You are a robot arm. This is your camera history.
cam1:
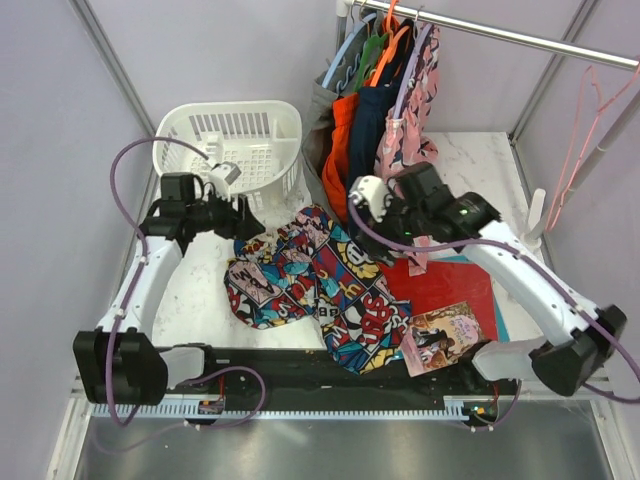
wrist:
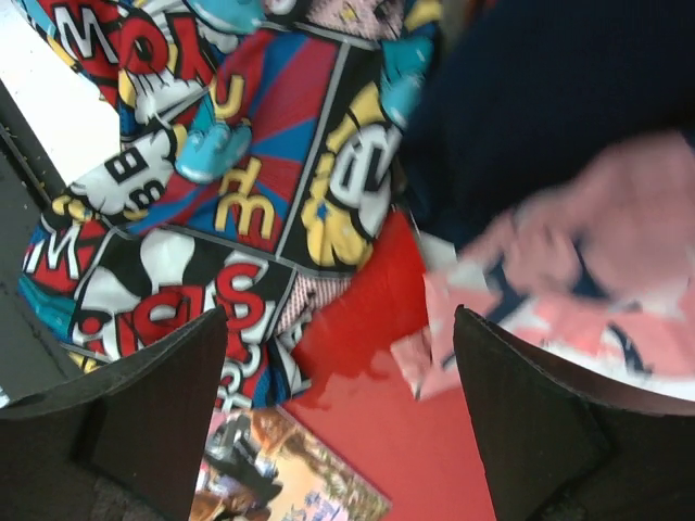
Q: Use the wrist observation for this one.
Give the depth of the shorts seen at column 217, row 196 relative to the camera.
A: 302 mm
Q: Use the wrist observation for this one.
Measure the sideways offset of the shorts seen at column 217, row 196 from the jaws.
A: left: 88 mm
